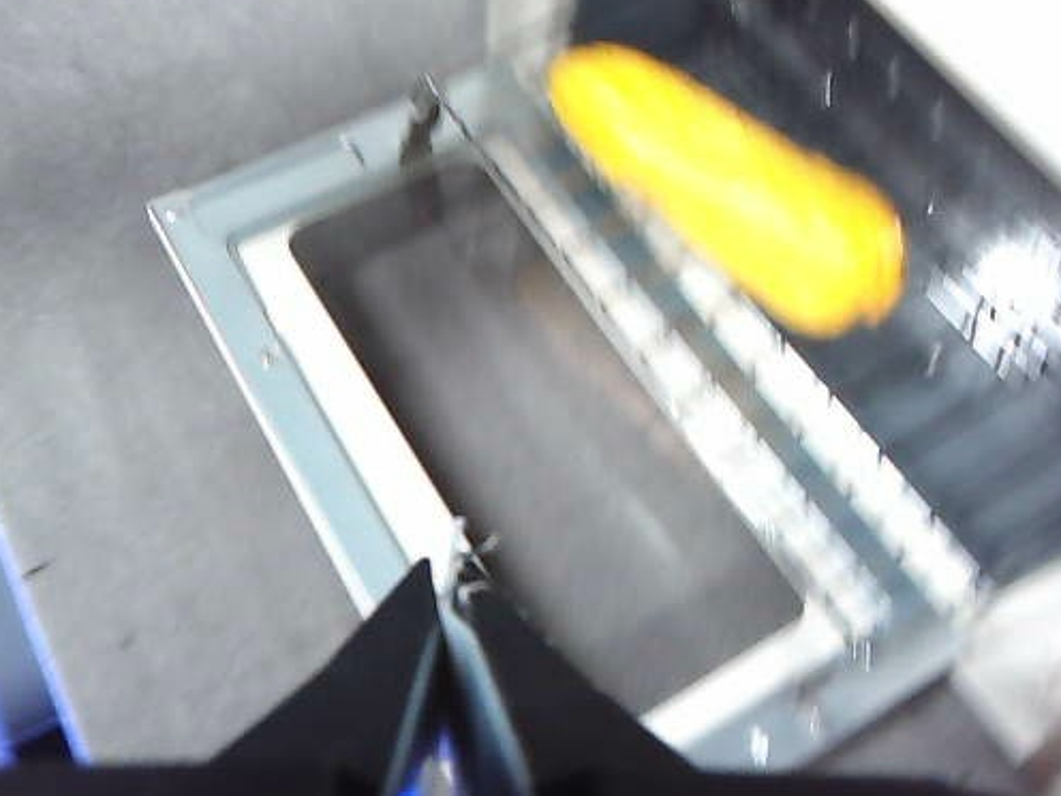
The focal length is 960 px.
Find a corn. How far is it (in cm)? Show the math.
Pixel: (730, 185)
Endpoints: (687, 246), (760, 123)
Apparent size = sqrt((760 - 687)**2 + (246 - 123)**2) = 143 px
True size ~ 4.5 cm
Distance = focal length * true size / apparent size = 960 * 4.5 / 143 = 30.2 cm
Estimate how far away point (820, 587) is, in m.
0.349
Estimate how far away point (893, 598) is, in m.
0.337
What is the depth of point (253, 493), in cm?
37.0
